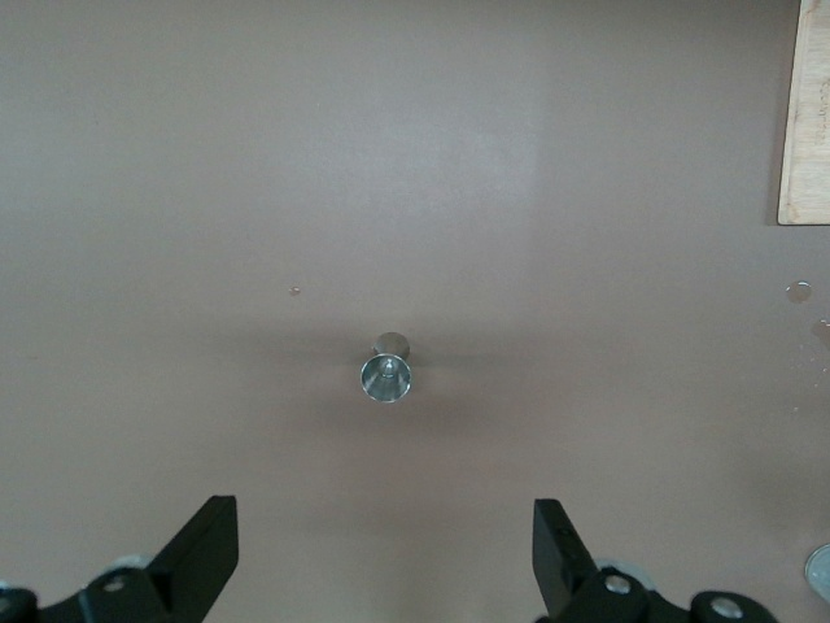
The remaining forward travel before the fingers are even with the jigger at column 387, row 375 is 318 mm.
